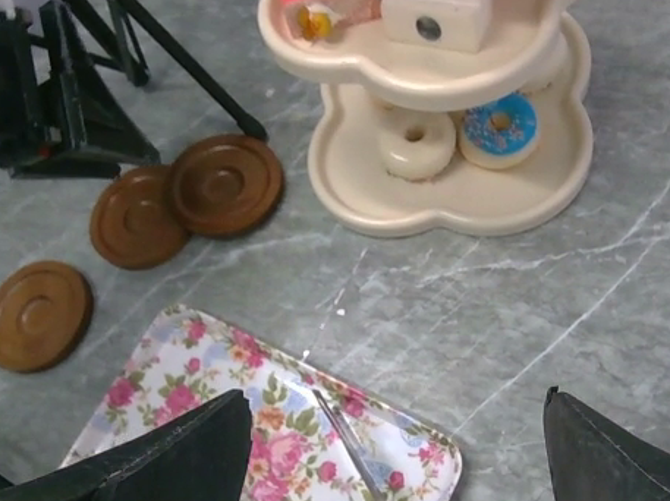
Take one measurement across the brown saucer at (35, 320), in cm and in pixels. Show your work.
True span ≈ 10.8 cm
Edge pixels: (3, 367), (70, 267)
Span in the image = √((70 - 3)² + (367 - 267)²) = 120 px
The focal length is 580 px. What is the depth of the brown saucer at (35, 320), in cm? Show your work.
Distance from the camera = focal length × true span / span in the image = 580 × 10.8 / 120 = 52.2 cm
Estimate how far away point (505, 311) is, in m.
0.461
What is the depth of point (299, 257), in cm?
51.1
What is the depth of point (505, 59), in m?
0.363
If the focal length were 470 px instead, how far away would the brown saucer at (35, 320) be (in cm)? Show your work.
Distance from the camera = focal length × true span / span in the image = 470 × 10.8 / 120 = 42.3 cm
